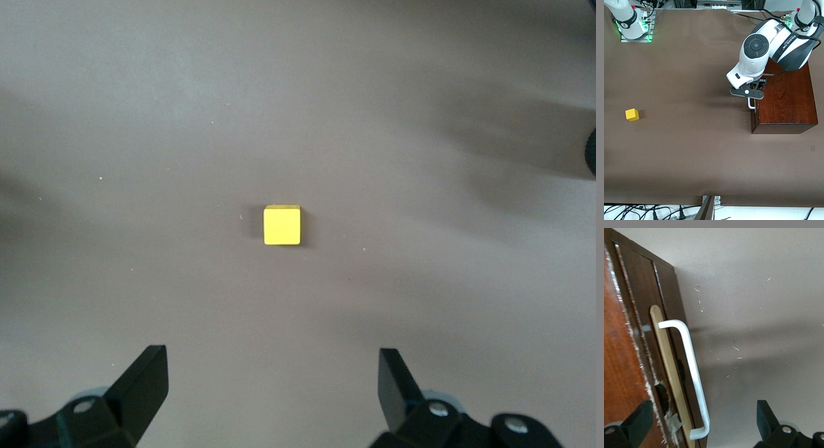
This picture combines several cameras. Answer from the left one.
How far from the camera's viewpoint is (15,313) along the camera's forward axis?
1.915 feet

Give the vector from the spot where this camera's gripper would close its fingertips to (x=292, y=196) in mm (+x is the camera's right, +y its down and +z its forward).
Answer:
(0, -103, 374)

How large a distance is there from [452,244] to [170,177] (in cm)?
43.7

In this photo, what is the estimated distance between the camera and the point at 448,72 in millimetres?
500

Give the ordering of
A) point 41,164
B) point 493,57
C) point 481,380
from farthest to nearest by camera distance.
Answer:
point 481,380, point 41,164, point 493,57

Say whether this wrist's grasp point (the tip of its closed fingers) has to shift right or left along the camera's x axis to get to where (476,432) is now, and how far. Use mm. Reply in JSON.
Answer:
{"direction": "right", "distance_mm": 61}

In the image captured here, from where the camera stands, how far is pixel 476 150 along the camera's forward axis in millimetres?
517

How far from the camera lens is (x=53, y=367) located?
59.9 centimetres

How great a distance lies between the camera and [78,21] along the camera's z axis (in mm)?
503

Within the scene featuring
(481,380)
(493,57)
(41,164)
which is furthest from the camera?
(481,380)

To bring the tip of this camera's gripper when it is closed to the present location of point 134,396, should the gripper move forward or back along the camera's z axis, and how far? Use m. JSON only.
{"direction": "back", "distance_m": 0.044}

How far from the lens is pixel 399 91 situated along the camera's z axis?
19.95 inches

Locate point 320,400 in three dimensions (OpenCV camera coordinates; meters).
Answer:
(0.034, 0.289, 0.596)

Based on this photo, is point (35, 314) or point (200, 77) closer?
point (200, 77)

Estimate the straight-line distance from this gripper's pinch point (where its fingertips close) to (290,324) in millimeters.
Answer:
422

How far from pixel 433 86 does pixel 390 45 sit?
0.274 feet

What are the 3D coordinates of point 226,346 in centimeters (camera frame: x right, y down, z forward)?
(-12.1, 19.5, 58.3)

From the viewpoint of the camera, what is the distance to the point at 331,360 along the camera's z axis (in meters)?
0.583

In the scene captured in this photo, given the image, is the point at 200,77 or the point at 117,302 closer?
the point at 200,77

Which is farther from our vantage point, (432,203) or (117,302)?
(117,302)

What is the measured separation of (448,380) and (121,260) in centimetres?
55.8

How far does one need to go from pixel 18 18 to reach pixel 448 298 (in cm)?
74.8

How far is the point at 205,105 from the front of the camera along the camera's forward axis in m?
0.518

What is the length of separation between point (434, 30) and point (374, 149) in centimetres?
17.7

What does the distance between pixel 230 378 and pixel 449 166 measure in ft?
1.572

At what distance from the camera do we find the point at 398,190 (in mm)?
531

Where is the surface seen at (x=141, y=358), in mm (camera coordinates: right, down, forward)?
(-60, 50, 136)
